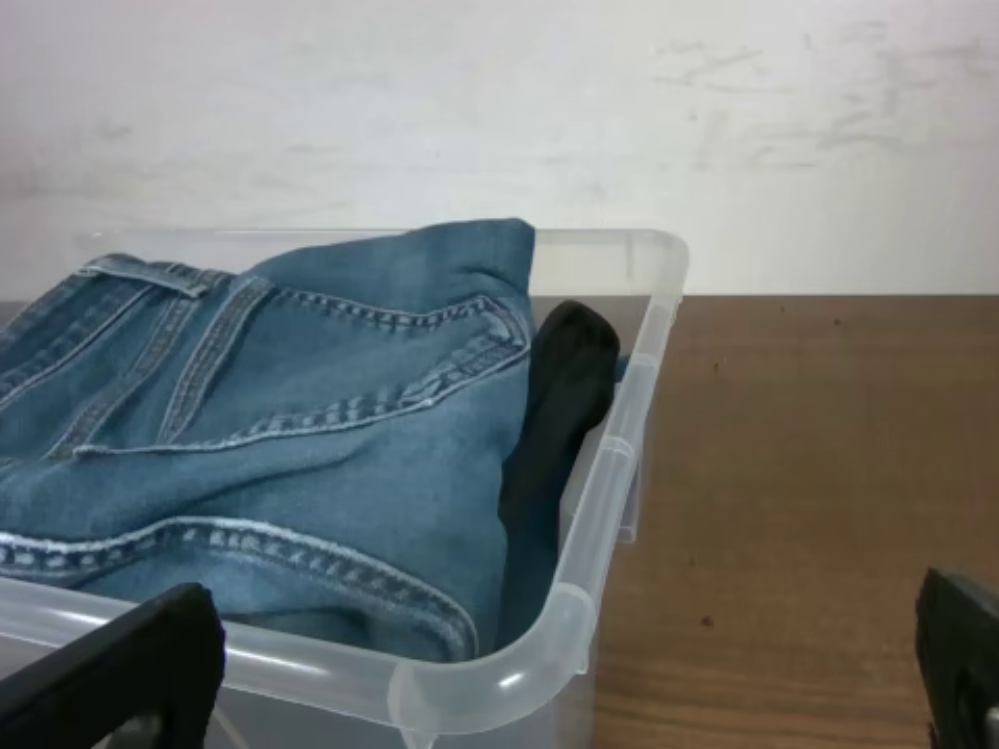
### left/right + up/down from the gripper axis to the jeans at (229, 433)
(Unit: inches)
left 4.3 / down 1.8

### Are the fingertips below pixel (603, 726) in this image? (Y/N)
N

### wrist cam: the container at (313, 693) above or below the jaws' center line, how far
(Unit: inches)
down 1.7

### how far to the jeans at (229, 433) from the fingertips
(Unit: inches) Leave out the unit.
7.0

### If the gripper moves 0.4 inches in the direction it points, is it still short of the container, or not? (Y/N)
Y

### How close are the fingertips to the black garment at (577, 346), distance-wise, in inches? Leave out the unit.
7.7

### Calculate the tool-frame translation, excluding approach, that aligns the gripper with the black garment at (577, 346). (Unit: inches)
right 0.5 / down 1.4

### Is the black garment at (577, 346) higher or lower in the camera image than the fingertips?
higher

